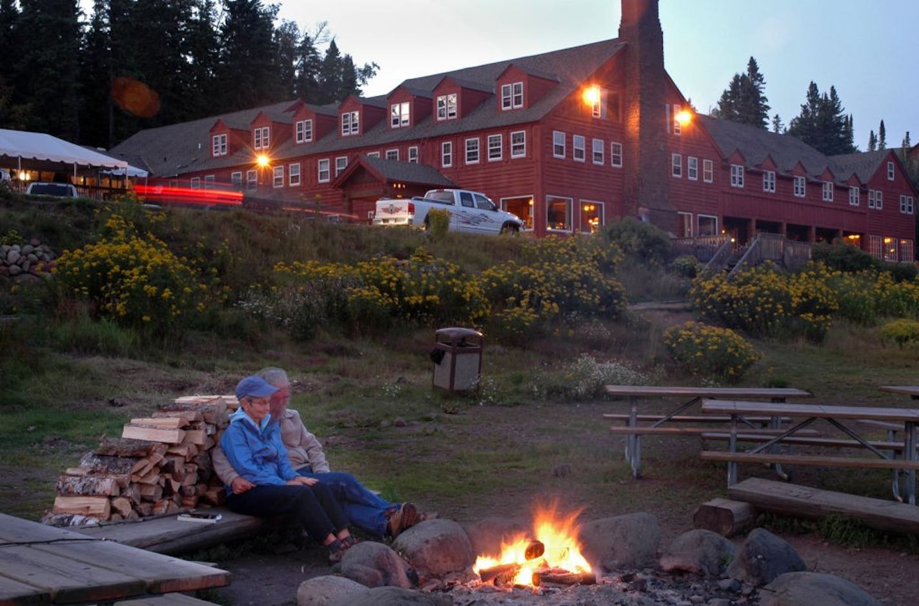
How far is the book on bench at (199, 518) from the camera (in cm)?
667.8
